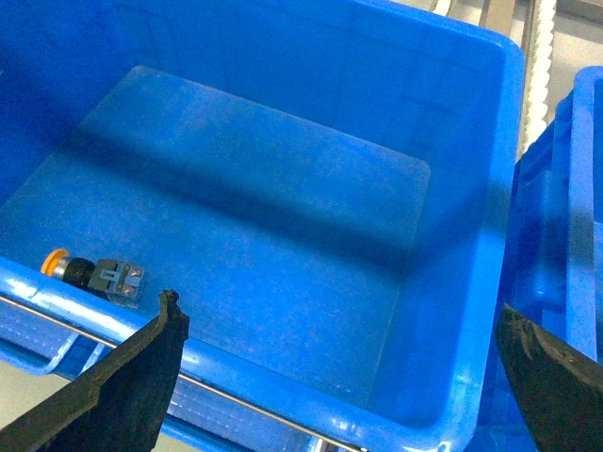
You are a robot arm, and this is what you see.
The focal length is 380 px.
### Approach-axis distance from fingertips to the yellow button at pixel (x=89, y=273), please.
17cm.

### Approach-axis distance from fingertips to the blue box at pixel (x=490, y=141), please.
19cm.

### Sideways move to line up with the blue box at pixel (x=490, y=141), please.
Right 12cm.

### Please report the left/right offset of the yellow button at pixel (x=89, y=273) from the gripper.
Left 19cm.

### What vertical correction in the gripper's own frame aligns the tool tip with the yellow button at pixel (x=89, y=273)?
Down 11cm.

